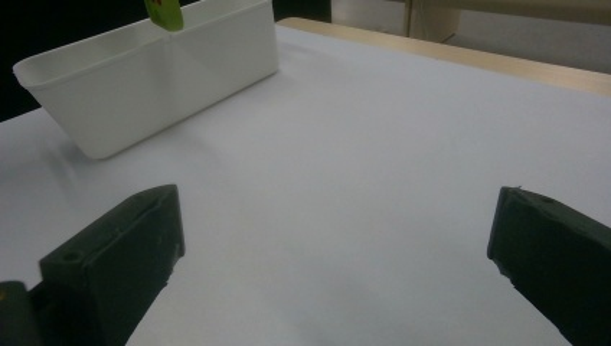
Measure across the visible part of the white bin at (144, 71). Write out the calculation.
Actual size ≈ 25.6 cm
Edge pixels: (50, 113), (276, 38)
Size in pixels = √((276 - 50)² + (113 - 38)²) = 238 px
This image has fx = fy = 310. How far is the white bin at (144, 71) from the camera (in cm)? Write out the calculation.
Distance = focal length · actual size / size in pixels = 310 · 25.6 / 238 = 33.3 cm
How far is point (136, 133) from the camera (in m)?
0.341
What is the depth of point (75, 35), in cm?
48.8
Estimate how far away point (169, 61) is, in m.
0.327
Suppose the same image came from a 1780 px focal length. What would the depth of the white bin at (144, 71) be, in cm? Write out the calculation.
Distance = focal length · actual size / size in pixels = 1780 · 25.6 / 238 = 191.5 cm
